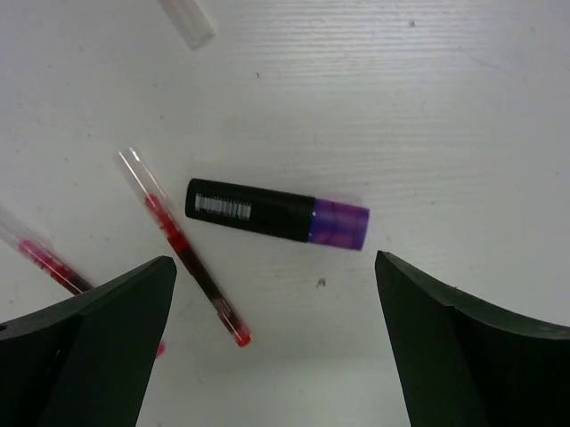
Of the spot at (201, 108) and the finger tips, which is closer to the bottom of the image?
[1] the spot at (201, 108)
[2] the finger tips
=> 2
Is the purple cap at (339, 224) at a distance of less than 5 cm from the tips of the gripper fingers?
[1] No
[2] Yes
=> 1
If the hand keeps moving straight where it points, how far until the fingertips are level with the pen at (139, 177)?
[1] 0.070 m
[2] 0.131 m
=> 1
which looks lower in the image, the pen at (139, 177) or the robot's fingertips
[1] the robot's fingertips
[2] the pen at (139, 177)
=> 1
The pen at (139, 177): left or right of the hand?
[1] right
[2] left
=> 2
